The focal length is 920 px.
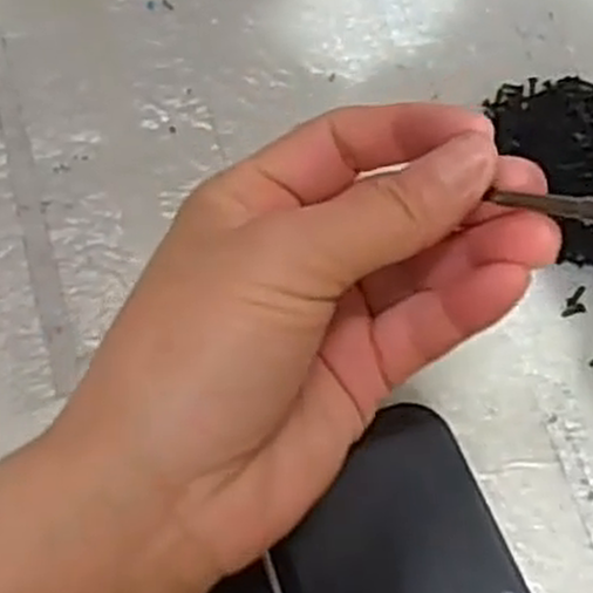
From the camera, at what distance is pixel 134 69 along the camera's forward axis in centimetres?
33.9

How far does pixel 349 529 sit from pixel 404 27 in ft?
0.622

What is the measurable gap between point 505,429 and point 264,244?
162 mm

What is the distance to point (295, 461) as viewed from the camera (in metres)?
0.213

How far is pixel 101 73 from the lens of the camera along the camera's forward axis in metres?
0.338

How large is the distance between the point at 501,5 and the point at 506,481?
0.181 metres

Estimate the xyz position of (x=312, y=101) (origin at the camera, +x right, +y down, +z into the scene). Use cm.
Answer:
(0.6, -7.5, 34.6)

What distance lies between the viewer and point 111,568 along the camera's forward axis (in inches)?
7.64

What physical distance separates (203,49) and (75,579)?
216 millimetres

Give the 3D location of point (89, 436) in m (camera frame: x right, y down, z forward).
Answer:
(-0.044, 0.029, 0.196)

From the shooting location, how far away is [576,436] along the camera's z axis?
1.075ft

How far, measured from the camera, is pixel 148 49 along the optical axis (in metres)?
0.342

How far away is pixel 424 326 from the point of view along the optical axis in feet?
0.738

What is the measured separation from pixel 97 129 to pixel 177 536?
0.601ft

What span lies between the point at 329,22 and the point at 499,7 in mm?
68

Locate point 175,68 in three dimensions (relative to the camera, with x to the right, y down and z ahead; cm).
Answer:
(-4.7, -8.8, 34.1)

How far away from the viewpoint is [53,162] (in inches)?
12.94

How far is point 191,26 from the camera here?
34.6 centimetres
